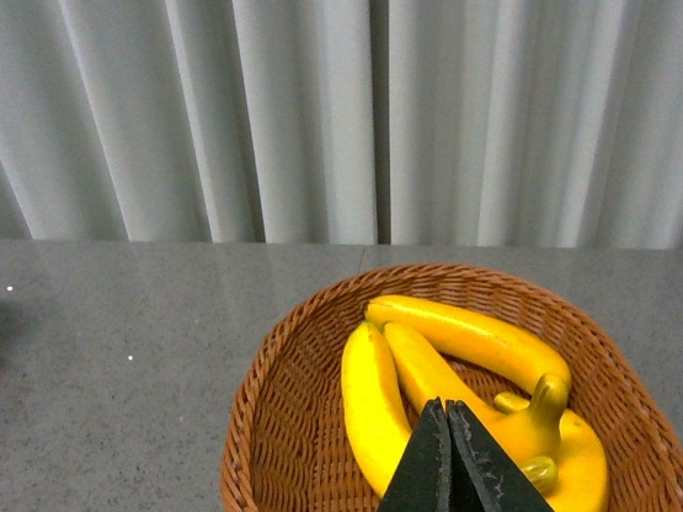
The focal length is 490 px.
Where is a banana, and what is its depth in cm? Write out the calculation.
Position in the image: (468, 335)
Edges: (376, 296), (570, 380)
Span in pixels = sqrt((570 - 376)^2 + (380 - 296)^2) = 211 px
True span ≈ 17.3 cm
Depth = focal length * true span / span in pixels = 490 * 17.3 / 211 = 40.2 cm
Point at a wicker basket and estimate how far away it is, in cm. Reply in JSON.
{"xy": [302, 504], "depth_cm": 29.5}
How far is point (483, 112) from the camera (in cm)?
59.5
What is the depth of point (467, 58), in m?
0.57
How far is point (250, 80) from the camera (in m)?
0.56
